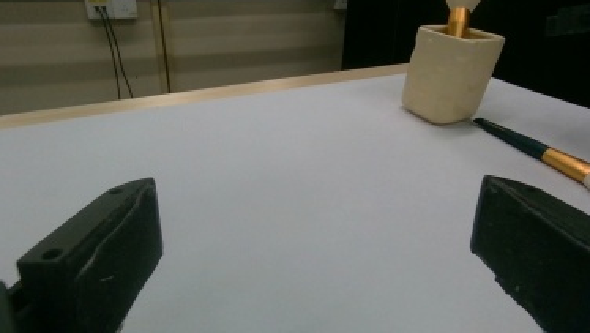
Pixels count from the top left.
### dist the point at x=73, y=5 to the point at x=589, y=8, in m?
1.429 meters

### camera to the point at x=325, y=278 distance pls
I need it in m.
0.230 meters

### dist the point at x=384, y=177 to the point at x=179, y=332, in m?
0.231 meters

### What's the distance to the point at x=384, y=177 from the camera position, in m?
0.341 meters

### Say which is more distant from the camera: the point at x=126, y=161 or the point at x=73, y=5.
the point at x=73, y=5

